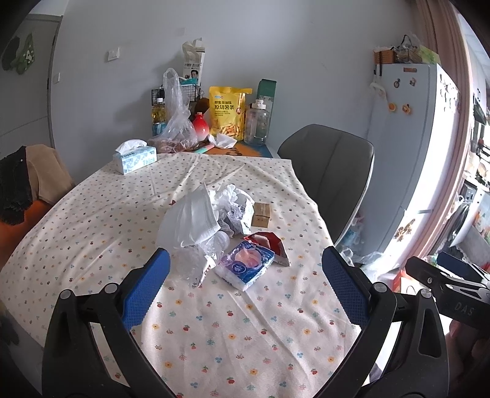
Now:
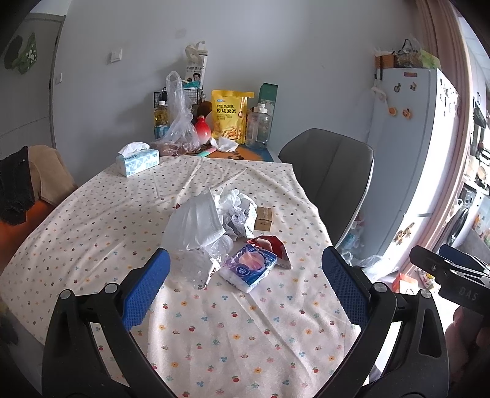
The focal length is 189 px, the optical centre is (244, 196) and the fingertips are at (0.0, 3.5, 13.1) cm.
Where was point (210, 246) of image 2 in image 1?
[205, 243]
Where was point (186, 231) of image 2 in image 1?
[180, 228]
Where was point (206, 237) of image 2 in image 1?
[200, 233]
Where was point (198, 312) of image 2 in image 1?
[193, 311]
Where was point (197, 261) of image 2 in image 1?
[192, 258]
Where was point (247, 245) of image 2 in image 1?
[244, 242]
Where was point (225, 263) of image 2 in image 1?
[221, 260]
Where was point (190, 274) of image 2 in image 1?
[184, 272]
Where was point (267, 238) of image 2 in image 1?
[265, 235]
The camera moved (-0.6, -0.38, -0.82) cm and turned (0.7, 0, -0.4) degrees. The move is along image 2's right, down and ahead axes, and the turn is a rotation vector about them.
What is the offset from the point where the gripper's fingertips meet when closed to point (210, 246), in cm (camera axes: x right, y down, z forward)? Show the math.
Same point in image 1: (205, 243)
Lens distortion: small
Without the rotation = (205, 243) rotated by (-0.7, 0, 0.4) degrees = (205, 245)
Disparity in x = 205 − 210 = -5 px, too small to triangulate
Depth ≈ 24.6 cm
Right of the camera ≈ -4.7 cm
Down from the camera ≈ 6.9 cm
From the fingertips = (right, down, depth) − fingertips = (-4.7, 6.9, 24.6) − (0.0, 3.5, 13.1) = (-4.7, 3.4, 11.5) cm
If I closed now, would that point be between the fingertips? no
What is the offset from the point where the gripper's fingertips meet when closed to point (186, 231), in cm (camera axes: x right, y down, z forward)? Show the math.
Same point in image 1: (180, 228)
Lens distortion: small
Without the rotation = (180, 228) rotated by (-0.7, 0, 0.4) degrees = (180, 230)
Disparity in x = 180 − 186 = -6 px, too small to triangulate
Depth ≈ 25.8 cm
Right of the camera ≈ -8.4 cm
Down from the camera ≈ 5.1 cm
From the fingertips = (right, down, depth) − fingertips = (-8.4, 5.1, 25.8) − (0.0, 3.5, 13.1) = (-8.4, 1.6, 12.7) cm
If I closed now, would that point be between the fingertips? no
